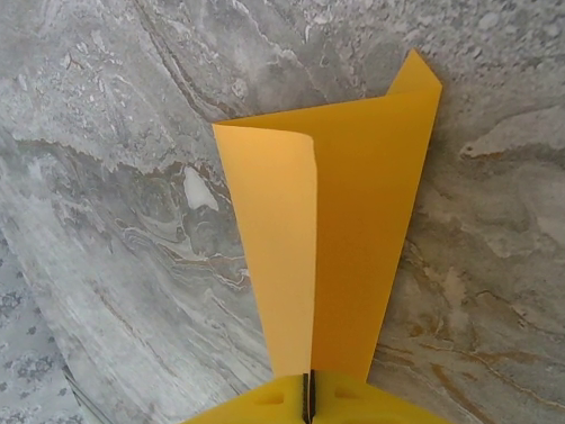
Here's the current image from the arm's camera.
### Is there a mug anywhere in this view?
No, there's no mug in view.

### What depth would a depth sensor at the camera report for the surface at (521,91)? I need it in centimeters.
7.6

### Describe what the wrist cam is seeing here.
A folded sheet of orange-yellow paper extends from yellow gripper fingers over a grey, marble-patterned surface.

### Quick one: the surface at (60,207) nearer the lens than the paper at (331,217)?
No

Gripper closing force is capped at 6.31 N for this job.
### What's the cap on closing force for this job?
6.31 N

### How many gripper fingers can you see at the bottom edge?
Two fingers

